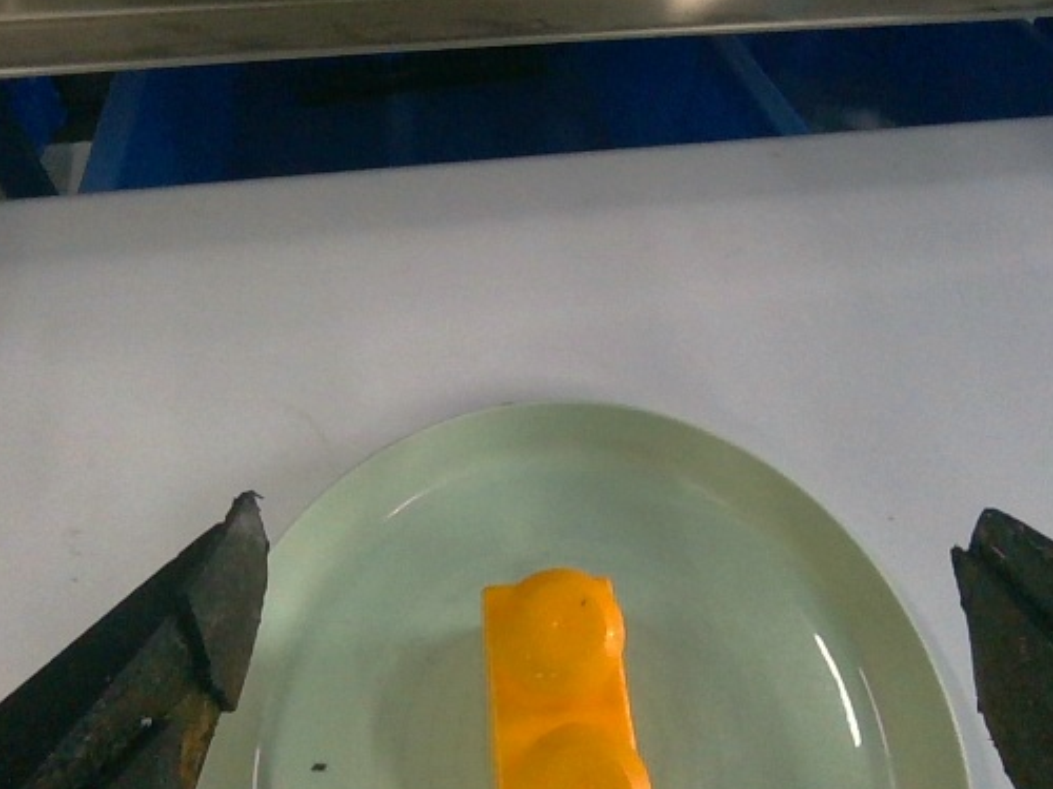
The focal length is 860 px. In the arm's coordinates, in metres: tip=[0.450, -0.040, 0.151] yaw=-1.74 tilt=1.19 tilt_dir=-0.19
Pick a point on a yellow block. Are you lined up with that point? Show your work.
Yellow block: at (567, 712)
Going straight down, the gripper lands at: (574, 736)
Error right in the picture ≈ -0.001 m
Error up in the picture ≈ 0.004 m
Picture right, in the arm's axes = (cos(yaw), sin(yaw)) = (cos(-1.74), sin(-1.74)) = (-0.168, -0.986)
Picture up, in the arm's axes = (-sin(yaw), cos(yaw)) = (0.986, -0.168)
Move = error right × picture right + error up × picture up = -0.001 × (-0.168, -0.986) + 0.004 × (0.986, -0.168) = (0.004, 0.000) m
New position = tip + move = (0.450, -0.040) + (0.004, 0.000) = (0.454, -0.040) m
Distance to move = √(0.004² + 0.000²) = 0.004 m
Lined up (within 0.02 m)? 0.004 < 0.02, so yes
